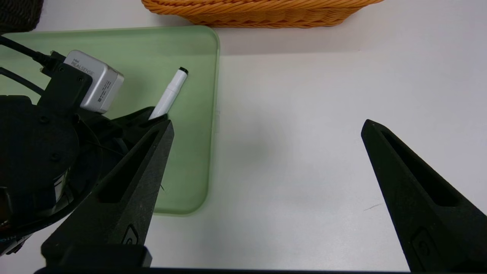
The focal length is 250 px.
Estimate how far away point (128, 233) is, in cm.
7.0
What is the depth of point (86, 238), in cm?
5.9
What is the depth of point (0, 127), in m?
0.16
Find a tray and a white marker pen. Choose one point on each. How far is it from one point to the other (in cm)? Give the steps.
Tray: at (146, 52), depth ~ 37.3 cm
White marker pen: at (171, 91), depth ~ 33.8 cm
Gap in the image plane ~ 8.3 cm
Depth gap = 37.3 - 33.8 = 3.5 cm
Straight-line distance = sqrt(gap in the image plane**2 + depth gap**2) = sqrt(8.3**2 + 3.5**2) = 9.0 cm
